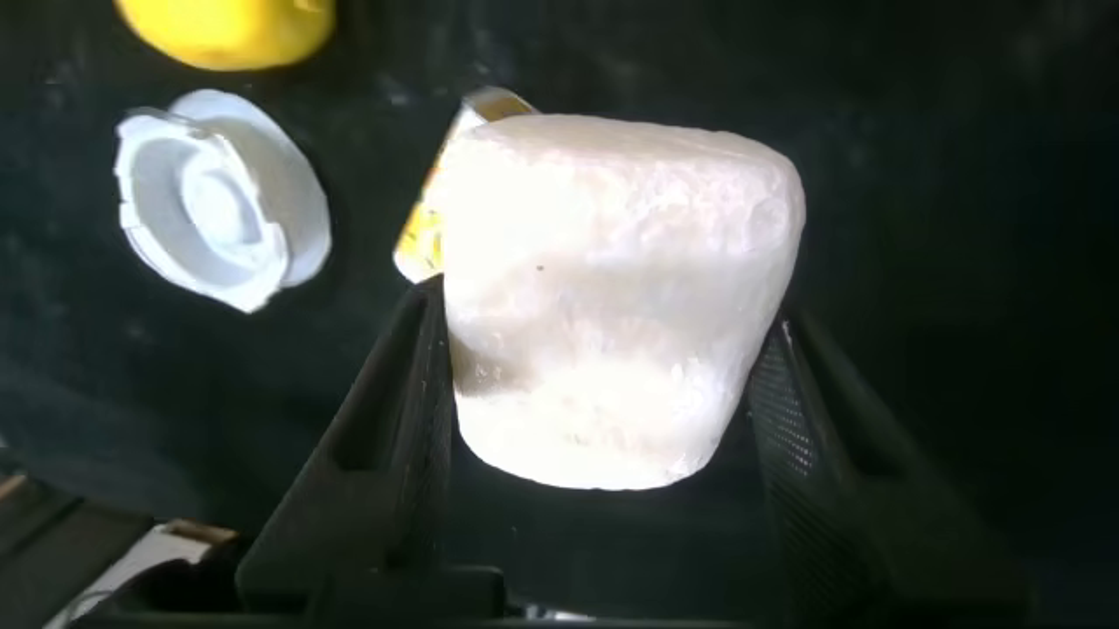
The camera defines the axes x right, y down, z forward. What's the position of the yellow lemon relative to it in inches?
[-4.8, -4.1, 8.0]
